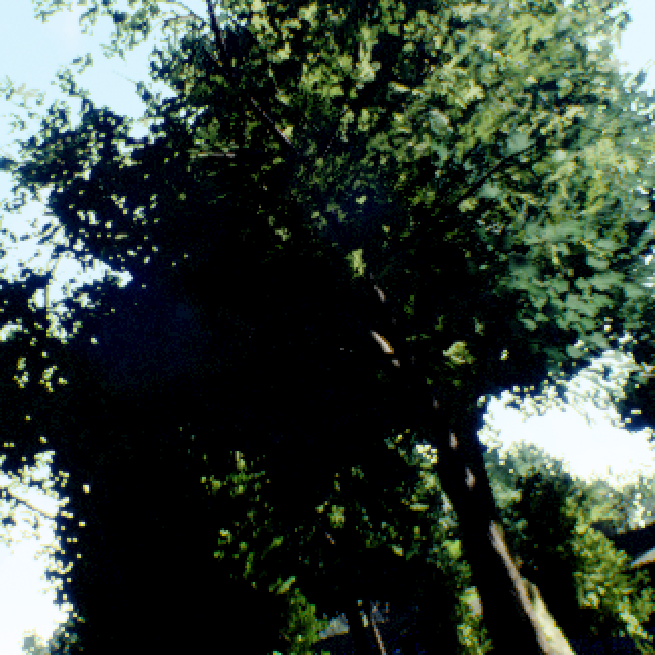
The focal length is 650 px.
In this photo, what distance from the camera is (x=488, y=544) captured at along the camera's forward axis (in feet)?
45.4

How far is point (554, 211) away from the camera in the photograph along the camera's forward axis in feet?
51.3

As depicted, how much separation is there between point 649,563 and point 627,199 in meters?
22.6

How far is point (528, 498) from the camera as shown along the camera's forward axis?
25.9 meters

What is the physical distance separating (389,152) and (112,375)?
350 inches

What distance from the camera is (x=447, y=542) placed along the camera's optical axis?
6448cm

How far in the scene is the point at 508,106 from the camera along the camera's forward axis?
12521 millimetres

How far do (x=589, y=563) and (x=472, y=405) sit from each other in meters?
9.28

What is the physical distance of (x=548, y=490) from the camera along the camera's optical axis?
2638 cm

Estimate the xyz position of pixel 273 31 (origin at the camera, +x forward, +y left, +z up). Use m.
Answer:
(13.35, 1.18, 6.46)

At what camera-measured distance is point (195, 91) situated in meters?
13.0

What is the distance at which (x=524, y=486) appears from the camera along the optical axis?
27.0 metres

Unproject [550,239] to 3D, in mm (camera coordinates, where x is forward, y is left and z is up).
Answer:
(17383, -5735, 2429)

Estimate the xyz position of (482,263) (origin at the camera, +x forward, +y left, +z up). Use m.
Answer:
(19.41, -4.44, 2.01)

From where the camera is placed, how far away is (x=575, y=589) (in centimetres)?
2342
